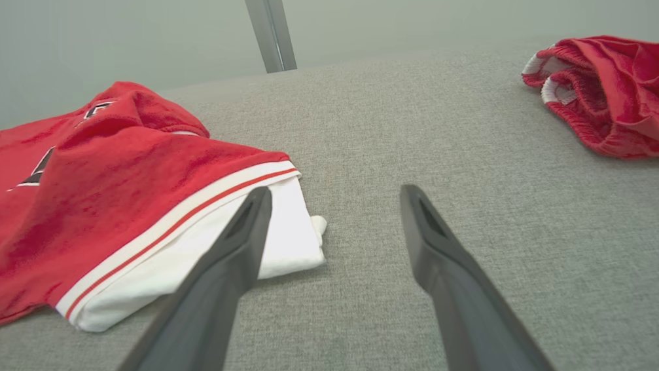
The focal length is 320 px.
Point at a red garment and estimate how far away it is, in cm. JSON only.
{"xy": [645, 97], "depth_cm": 18.3}
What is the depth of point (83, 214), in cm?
19.7
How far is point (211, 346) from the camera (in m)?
0.06
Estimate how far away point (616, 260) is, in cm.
16.0
